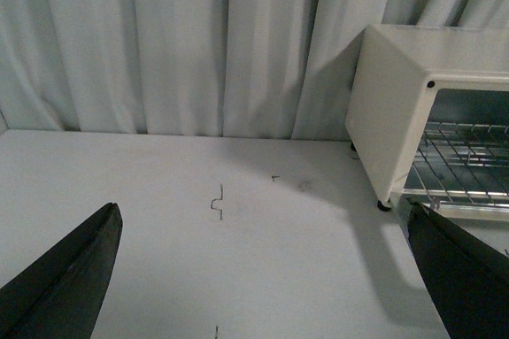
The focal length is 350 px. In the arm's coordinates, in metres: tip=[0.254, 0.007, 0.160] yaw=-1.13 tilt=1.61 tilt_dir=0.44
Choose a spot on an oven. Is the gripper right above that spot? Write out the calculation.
Oven: at (412, 118)
Where the gripper would land: below the image
Error right in the image ≈ 0.188 m
Error up in the image ≈ 0.248 m
Image right, in the arm's axes = (cos(yaw), sin(yaw)) = (cos(-1.13), sin(-1.13)) = (0.427, -0.904)
Image up, in the arm's axes = (-sin(yaw), cos(yaw)) = (0.904, 0.427)
Move = error right * image right + error up * image up = 0.188 * (0.427, -0.904) + 0.248 * (0.904, 0.427) = (0.304, -0.064) m
New position = tip + move = (0.254, 0.007) + (0.304, -0.064) = (0.558, -0.057) m
Distance to move = sqrt(0.304^2 + (-0.064)^2) = 0.311 m
Lined up (within 0.02 m)? 0.311 >= 0.02, so no
